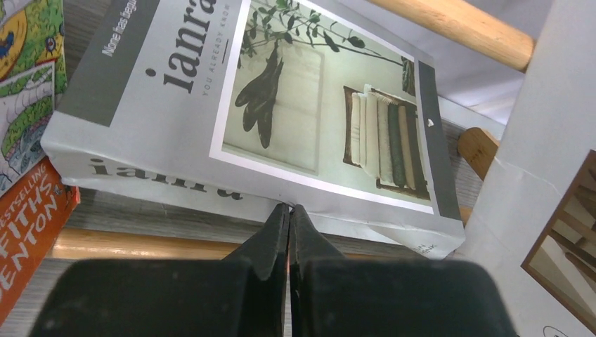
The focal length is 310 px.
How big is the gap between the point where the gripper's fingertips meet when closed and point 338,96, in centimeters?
8.3

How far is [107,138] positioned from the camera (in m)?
0.118

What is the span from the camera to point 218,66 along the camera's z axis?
0.156 metres

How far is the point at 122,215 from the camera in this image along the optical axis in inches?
7.42

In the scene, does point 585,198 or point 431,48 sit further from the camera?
point 431,48

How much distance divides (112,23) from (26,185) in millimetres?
78

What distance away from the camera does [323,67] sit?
0.192 meters

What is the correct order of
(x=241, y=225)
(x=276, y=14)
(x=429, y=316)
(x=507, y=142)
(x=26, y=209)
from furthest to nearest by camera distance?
(x=241, y=225), (x=276, y=14), (x=507, y=142), (x=26, y=209), (x=429, y=316)

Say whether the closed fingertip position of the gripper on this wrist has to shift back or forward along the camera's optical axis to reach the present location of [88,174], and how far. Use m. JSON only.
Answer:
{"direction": "back", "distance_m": 0.023}

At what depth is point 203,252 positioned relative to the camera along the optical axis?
0.165m

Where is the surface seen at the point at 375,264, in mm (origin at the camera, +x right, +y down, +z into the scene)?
(9, 10, 34)

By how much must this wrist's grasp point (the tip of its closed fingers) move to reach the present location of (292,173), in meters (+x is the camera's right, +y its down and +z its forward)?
(0.002, -0.018, 0.007)

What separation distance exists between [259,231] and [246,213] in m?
0.059

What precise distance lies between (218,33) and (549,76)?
161mm

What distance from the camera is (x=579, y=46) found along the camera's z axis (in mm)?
122

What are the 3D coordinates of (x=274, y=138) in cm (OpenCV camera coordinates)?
(-1.0, -1.8, 15.8)

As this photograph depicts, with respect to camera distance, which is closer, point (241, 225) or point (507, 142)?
point (507, 142)

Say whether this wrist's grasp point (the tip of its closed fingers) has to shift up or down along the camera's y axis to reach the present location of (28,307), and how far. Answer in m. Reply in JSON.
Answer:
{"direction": "down", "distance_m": 0.058}

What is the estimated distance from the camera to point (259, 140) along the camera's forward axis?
0.154 meters

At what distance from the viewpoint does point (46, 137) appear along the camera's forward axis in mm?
107

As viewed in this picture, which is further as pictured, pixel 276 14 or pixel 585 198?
pixel 276 14

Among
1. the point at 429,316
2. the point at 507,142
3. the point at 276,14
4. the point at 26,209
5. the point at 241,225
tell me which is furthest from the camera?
the point at 241,225

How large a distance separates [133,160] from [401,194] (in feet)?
0.476

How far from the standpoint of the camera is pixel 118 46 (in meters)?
0.133

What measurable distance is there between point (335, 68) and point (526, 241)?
14.7cm

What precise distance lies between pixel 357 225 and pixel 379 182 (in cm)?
2.8

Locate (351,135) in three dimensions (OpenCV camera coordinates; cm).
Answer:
(3.4, -2.2, 18.4)
